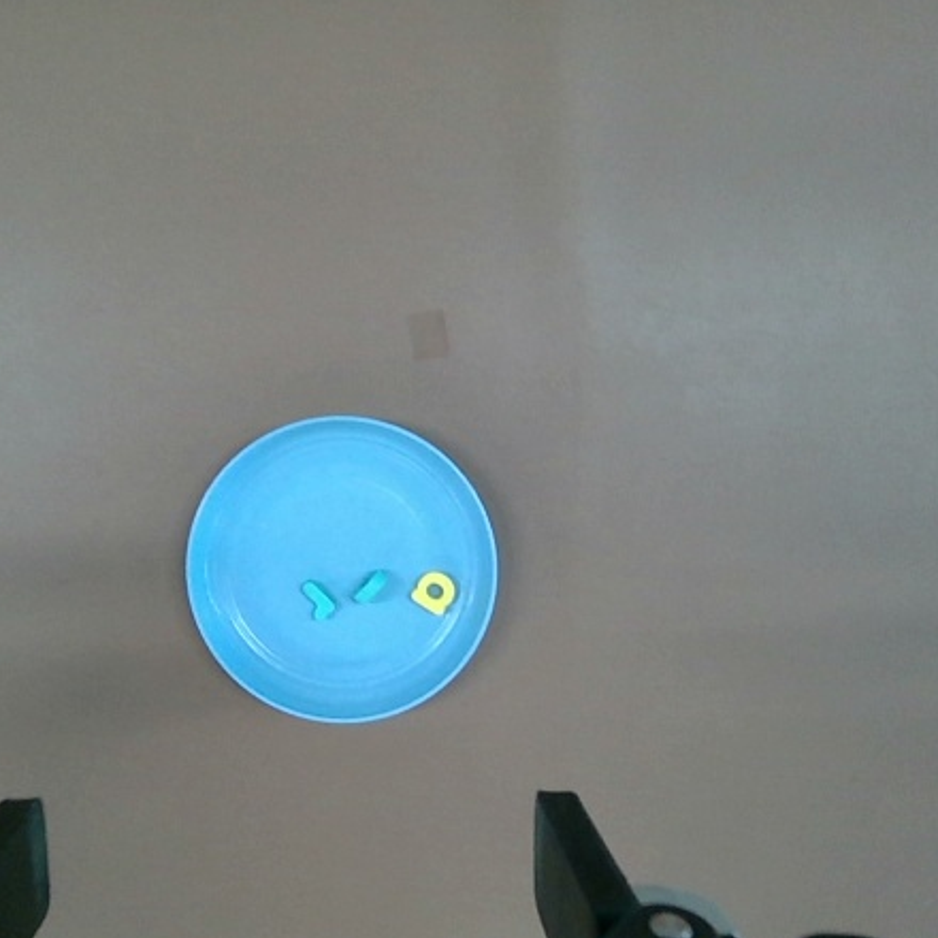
1. Along the gripper's pointing direction, how far is the fingertip plane from the blue plate at (299, 502)?
38.2 centimeters
2. Homework: given the wrist camera view, must the robot's hand move up or down to point directly at the blue plate at (299, 502)?
Up
